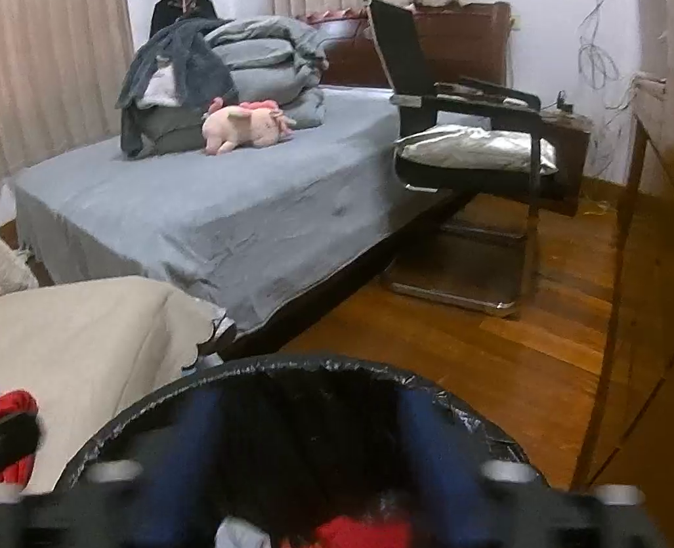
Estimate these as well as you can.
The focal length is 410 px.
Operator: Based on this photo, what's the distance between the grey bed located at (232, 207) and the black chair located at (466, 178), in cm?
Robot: About 60.4 centimeters.
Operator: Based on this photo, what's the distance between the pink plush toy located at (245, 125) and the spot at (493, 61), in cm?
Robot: About 146.9 centimeters.
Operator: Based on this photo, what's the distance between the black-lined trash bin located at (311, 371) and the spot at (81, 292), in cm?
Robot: About 35.8 centimeters.
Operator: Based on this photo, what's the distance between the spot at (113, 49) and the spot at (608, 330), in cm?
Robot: About 309.2 centimeters.
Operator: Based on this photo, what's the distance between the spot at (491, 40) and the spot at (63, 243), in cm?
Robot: About 219.7 centimeters.
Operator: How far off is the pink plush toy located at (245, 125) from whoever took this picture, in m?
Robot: About 1.211 meters.
